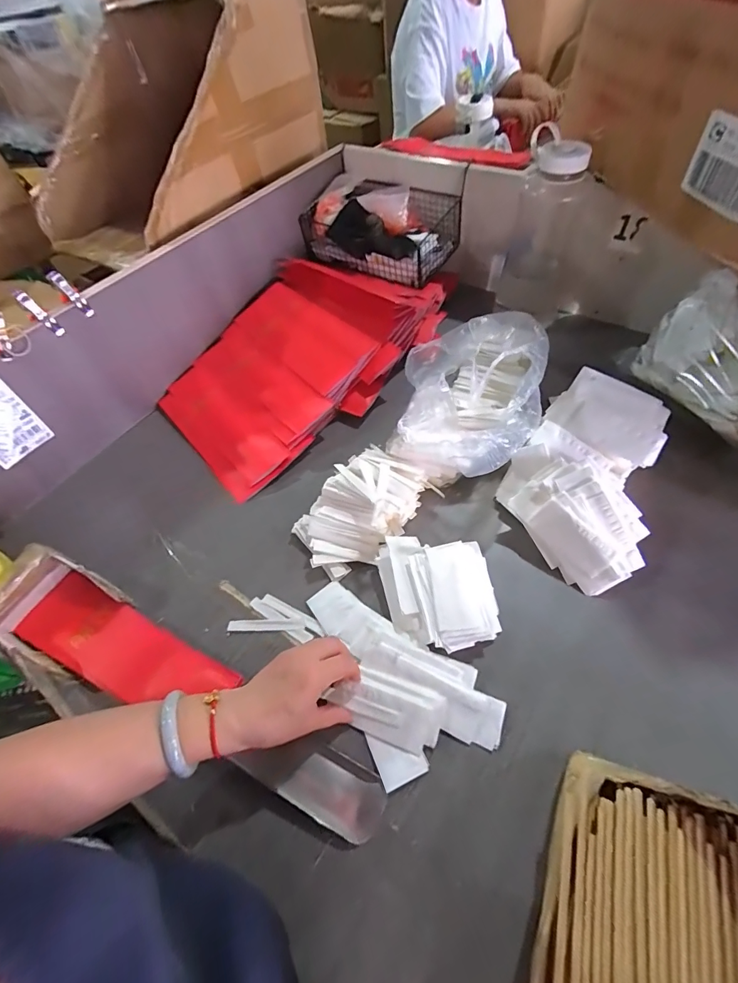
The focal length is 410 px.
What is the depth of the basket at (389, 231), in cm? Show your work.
Opposite edges: (300, 215), (456, 247)
Real size ≈ 30.4 cm
Size in the image = √((456 − 300)² + (247 − 215)²) = 159 px
Depth = focal length × real size ÷ size in the image = 410 × 30.4 ÷ 159 = 78.4 cm
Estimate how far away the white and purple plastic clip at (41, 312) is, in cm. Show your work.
Opposite edges: (15, 292), (63, 335)
Real size ≈ 8.3 cm
Size in the image = √((63 − 15)² + (335 − 292)²) = 64 px
Depth = focal length × real size ÷ size in the image = 410 × 8.3 ÷ 64 = 53.2 cm
